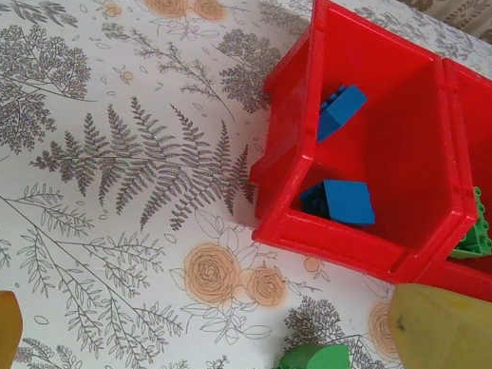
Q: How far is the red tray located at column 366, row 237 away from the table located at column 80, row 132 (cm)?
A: about 20.7 centimetres
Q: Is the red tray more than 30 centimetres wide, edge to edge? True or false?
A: false
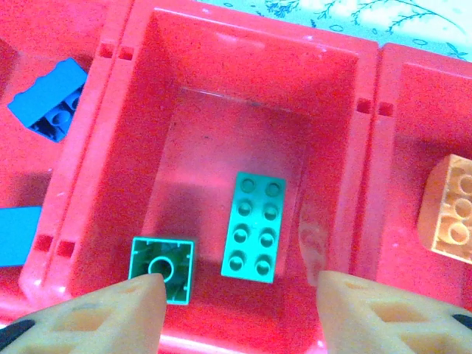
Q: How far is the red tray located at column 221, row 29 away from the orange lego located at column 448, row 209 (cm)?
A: about 17.4 centimetres
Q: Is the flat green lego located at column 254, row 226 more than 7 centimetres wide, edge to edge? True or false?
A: false
